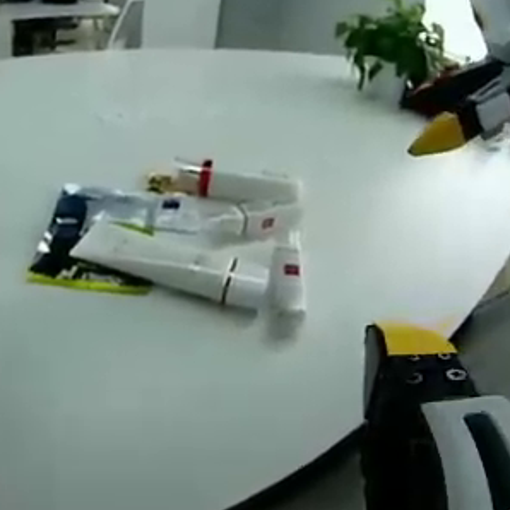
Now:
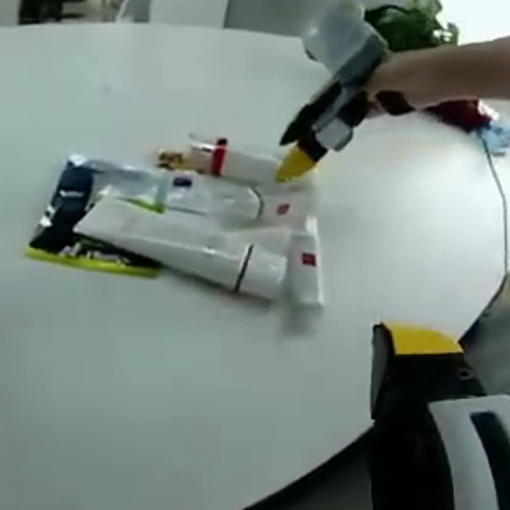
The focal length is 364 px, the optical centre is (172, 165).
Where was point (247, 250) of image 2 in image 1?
[231, 264]
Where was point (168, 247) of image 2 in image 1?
[158, 266]
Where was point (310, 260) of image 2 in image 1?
[293, 271]
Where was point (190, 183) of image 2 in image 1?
[178, 205]
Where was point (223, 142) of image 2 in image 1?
[208, 164]
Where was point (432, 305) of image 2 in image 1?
[421, 305]
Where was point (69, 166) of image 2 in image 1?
[64, 195]
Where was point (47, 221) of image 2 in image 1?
[44, 247]
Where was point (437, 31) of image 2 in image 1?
[422, 34]
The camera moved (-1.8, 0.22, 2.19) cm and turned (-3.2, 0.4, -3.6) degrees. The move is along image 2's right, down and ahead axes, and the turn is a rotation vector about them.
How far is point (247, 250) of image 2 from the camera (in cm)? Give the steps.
In image 1: (231, 264)
Lens distortion: small
Without the rotation = (231, 264) rotated by (3.2, -0.4, 3.6) degrees = (222, 246)
Disparity in x = 222 - 247 = -25 px
Pixels from centre = 222 - 172 = 50 px
Depth = (focal length * move right - pixels from centre * move ahead) / disparity = (364 * (-1.8) - 50 * 2.19) / (-25) = (-655.2 - 109.5) / (-25) = -764.7 / (-25) = 30.6 cm
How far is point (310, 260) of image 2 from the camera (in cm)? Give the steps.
In image 1: (293, 271)
Lens distortion: too large to triangulate
Depth by eye ~ 29.7 cm
